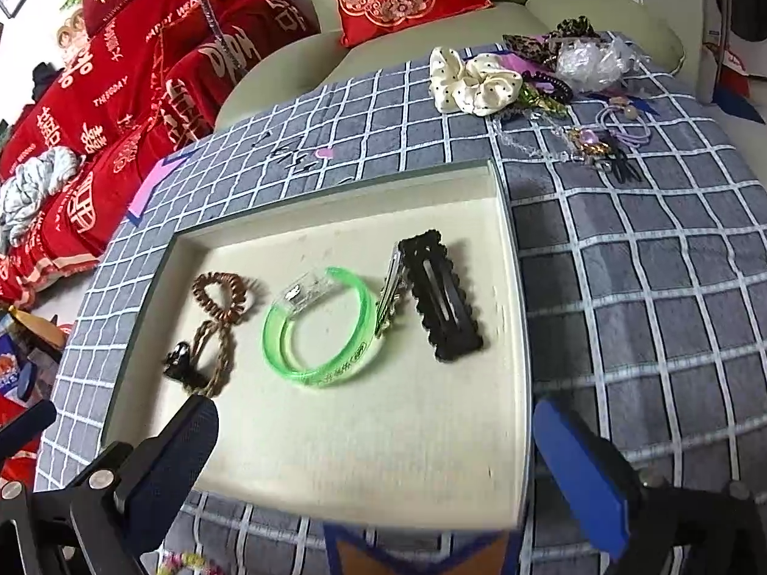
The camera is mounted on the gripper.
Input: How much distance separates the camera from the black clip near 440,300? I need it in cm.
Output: 21.0 centimeters
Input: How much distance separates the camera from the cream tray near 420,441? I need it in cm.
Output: 18.1 centimeters
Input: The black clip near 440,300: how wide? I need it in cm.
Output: 2.6 centimeters
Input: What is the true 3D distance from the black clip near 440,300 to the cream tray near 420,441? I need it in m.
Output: 0.078 meters
